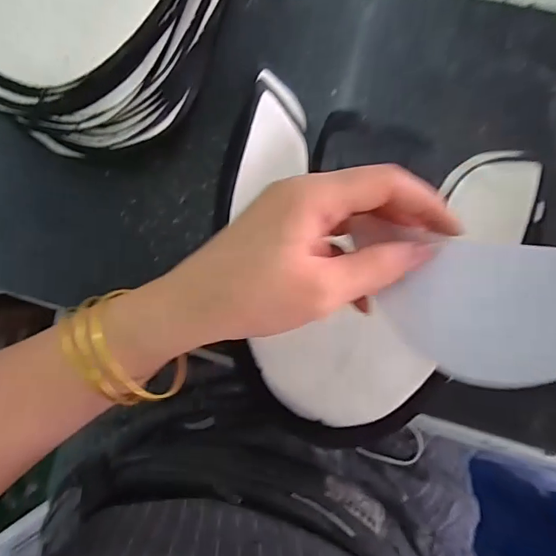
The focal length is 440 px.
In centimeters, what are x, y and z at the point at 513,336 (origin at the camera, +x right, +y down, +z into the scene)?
(10.4, 2.5, 22.5)

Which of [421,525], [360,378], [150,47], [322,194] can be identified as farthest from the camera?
[421,525]

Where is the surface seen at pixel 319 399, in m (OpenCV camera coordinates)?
(0.022, 0.077, 0.299)

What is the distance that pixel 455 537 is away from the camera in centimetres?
42.3

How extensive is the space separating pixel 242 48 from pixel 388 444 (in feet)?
1.141

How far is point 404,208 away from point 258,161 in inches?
5.36

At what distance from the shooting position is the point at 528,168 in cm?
32.0

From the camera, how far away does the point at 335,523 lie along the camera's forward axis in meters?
0.349

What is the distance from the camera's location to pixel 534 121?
32.8 cm

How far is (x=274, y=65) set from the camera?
1.047 feet

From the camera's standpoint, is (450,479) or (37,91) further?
(450,479)

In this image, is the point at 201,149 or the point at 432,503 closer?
the point at 201,149

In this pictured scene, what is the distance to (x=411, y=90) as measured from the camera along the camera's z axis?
326 millimetres

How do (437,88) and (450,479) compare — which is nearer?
(437,88)

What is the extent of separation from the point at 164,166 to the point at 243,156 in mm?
64

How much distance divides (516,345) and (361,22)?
24.6 centimetres

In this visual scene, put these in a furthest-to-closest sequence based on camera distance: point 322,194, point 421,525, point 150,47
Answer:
point 421,525 → point 150,47 → point 322,194

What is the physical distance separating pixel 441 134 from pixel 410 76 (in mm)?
48

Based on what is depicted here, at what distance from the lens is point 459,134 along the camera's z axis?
0.326 metres

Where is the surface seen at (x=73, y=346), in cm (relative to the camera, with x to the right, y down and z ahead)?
(-9.5, 3.0, 19.1)

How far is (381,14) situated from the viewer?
32.7 centimetres

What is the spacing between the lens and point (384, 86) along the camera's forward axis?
32.4 cm

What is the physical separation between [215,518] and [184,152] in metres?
0.252
